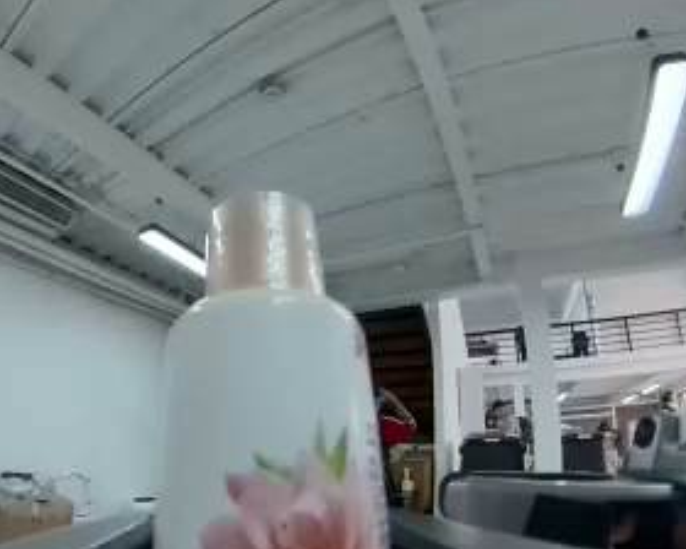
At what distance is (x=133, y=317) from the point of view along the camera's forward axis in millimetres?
3696

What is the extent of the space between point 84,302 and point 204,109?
2490 mm

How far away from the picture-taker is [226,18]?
1.527 m

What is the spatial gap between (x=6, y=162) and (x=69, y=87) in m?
0.880

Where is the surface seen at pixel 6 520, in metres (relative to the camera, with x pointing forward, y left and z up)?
(1.407, 2.083, -1.536)

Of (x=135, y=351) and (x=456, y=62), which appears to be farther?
(x=135, y=351)

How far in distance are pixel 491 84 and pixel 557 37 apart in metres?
0.416

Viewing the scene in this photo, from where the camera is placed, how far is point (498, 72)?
186.0cm

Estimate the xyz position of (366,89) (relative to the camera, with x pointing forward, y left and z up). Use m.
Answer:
(1.976, -0.149, 1.006)

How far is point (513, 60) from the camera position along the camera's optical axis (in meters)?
1.788

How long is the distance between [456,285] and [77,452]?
4.093 meters

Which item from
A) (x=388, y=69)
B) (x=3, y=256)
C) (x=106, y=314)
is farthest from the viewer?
(x=106, y=314)

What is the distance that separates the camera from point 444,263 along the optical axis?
3783mm

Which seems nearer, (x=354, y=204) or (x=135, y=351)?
(x=354, y=204)

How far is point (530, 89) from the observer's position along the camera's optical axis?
1941 millimetres

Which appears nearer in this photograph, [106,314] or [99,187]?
[99,187]

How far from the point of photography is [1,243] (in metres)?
2.368

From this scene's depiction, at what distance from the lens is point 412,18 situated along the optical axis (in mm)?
1438

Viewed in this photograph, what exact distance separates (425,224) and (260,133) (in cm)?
158.8

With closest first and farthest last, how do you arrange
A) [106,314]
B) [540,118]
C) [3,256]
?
[540,118]
[3,256]
[106,314]

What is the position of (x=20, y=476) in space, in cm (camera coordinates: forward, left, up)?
(211.5, 271.5, -170.0)

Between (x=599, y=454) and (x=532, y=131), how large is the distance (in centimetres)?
269.5

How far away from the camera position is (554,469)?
8.778 feet
